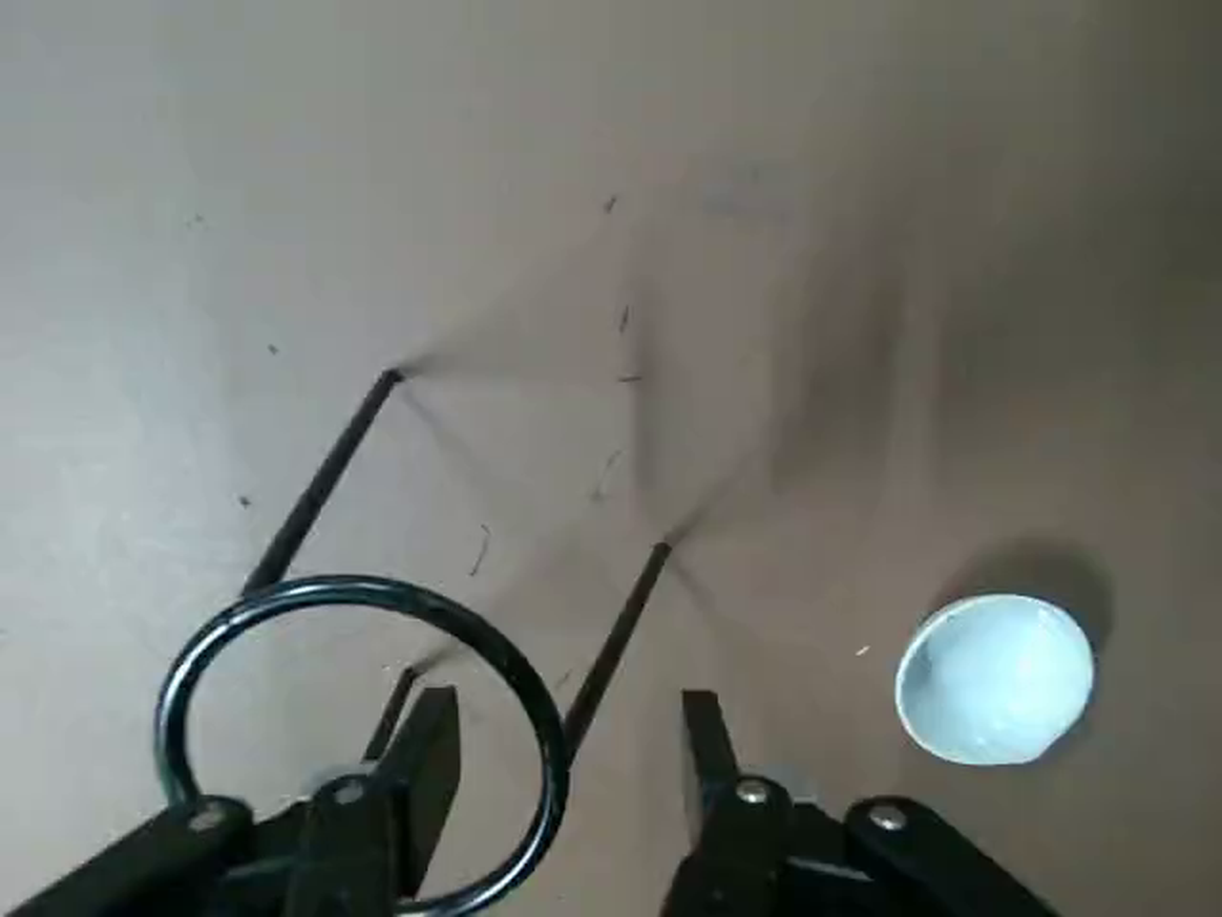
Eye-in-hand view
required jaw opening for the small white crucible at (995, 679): 6 cm
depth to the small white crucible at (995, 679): 27 cm
